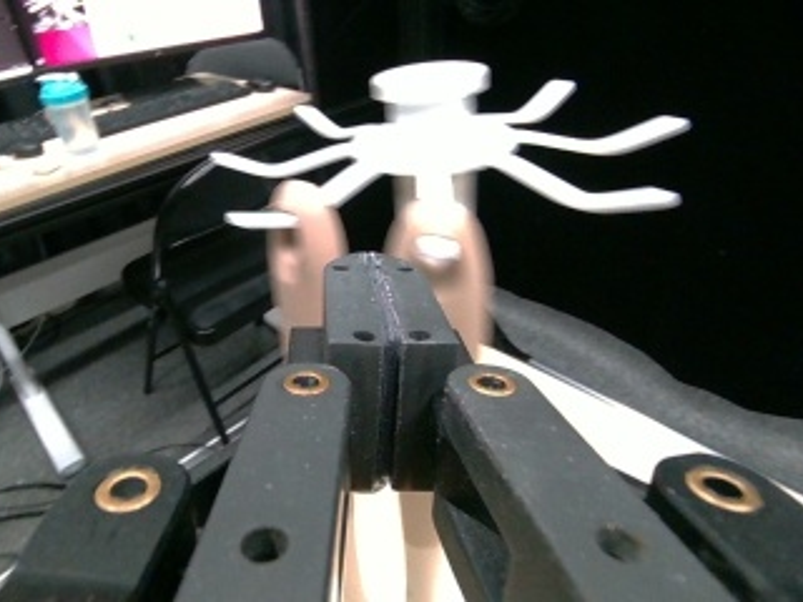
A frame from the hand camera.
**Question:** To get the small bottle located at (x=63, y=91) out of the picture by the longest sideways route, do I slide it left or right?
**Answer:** Right.

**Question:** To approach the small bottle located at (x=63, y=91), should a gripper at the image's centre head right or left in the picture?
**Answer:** Left.

